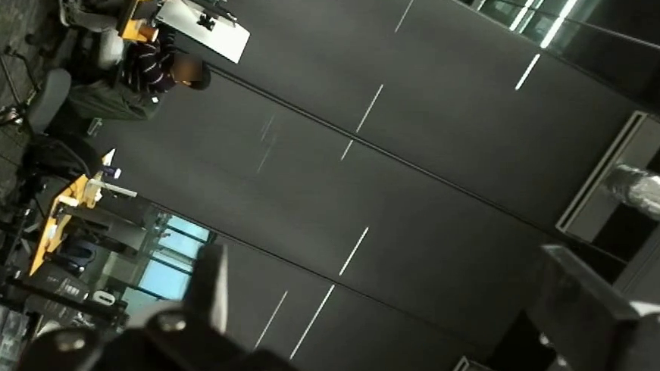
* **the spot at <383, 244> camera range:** 412.0 cm
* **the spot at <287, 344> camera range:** 424.9 cm
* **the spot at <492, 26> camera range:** 377.0 cm
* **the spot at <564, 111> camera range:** 392.7 cm
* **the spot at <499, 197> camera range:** 405.8 cm
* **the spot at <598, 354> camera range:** 13.4 cm
